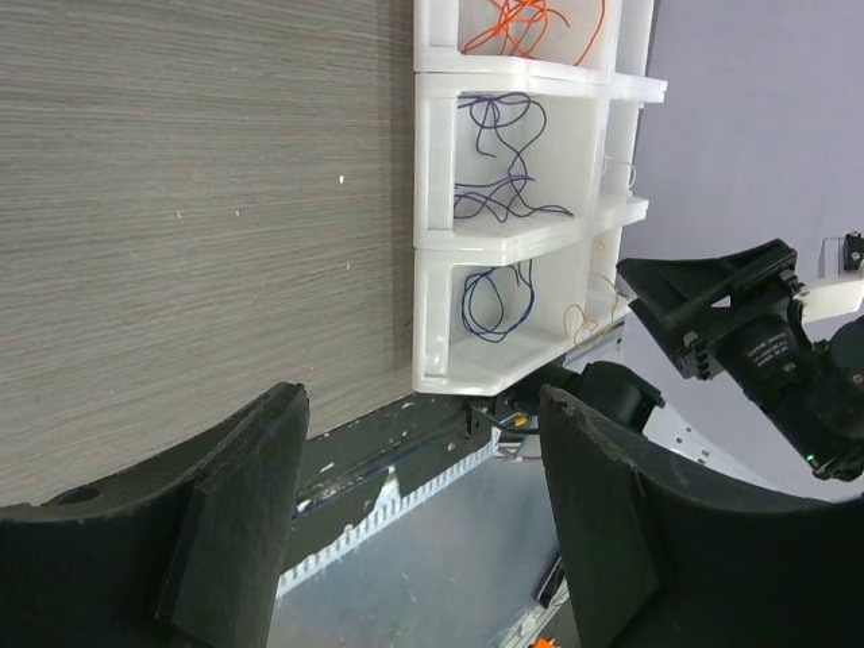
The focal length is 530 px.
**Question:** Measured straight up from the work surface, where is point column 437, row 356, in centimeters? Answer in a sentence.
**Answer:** Its height is 3.9 centimetres.

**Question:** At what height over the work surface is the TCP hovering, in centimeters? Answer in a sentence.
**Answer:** The tips are 20.5 centimetres up.

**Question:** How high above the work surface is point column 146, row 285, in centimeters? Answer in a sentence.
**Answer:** It's 0.0 centimetres up.

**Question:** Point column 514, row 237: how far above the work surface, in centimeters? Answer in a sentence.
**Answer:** It's 7.7 centimetres up.

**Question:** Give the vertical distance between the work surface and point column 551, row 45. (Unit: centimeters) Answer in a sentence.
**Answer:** It's 3.2 centimetres up.

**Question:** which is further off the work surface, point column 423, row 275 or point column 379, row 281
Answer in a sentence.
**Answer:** Point column 423, row 275 is higher.

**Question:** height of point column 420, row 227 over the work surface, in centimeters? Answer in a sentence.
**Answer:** Its height is 3.0 centimetres.

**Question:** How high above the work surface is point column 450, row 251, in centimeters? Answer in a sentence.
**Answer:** It's 4.8 centimetres up.

